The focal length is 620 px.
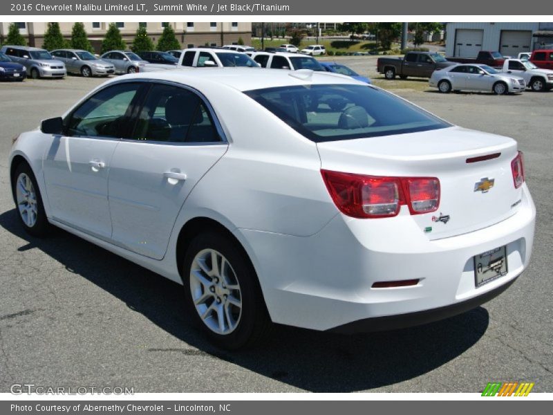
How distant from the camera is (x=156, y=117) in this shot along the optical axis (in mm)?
4504

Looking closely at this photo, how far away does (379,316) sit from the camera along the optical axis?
3.20 m

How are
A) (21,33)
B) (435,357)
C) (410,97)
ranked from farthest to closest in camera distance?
(21,33) > (410,97) > (435,357)

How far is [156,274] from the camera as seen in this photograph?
5.32 m

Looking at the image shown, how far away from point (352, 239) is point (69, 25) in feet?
229

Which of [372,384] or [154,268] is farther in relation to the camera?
[154,268]

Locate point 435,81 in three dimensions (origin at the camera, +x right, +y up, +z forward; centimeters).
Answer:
(765, 605, 2973)

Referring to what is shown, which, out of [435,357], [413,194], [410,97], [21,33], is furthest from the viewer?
[21,33]

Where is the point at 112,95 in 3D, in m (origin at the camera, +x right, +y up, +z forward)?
(-1.35, 0.92, 5.06)

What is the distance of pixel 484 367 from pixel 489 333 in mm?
513

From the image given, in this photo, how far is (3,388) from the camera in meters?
3.49

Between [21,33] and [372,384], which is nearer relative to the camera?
[372,384]

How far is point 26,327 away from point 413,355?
261 centimetres

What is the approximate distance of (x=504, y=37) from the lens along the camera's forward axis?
59.8 m

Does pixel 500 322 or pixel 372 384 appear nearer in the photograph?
pixel 372 384

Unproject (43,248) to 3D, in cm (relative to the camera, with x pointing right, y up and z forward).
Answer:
(-223, -39, 591)

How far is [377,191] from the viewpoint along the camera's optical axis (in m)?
3.16

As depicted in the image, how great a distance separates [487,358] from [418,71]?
3476cm

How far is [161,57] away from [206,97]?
3515 cm

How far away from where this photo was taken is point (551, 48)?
48.8 meters

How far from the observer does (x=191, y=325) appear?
14.2 ft

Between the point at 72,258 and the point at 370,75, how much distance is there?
39.4 meters

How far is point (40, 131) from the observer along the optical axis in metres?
5.77
